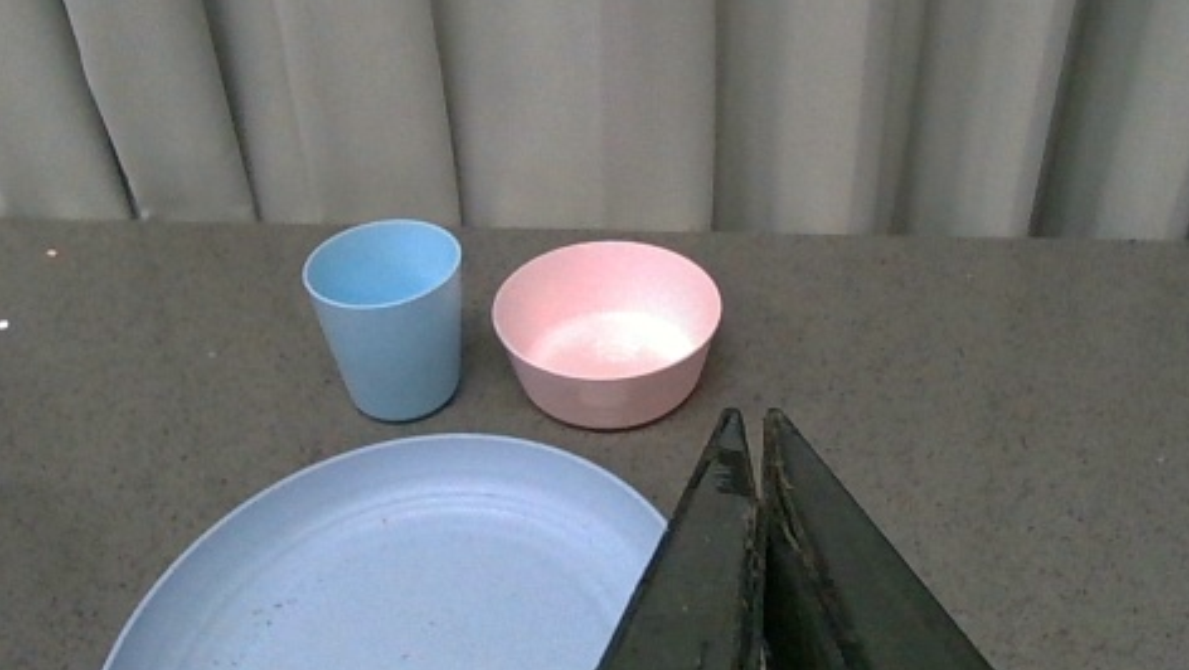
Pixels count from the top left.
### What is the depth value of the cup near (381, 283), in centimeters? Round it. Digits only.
53

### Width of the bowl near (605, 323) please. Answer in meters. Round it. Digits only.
0.11

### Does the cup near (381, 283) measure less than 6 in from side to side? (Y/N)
Y

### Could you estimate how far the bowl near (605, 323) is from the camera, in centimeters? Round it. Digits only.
58

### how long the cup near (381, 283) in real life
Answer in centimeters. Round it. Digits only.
10

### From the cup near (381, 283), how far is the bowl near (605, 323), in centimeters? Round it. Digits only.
13

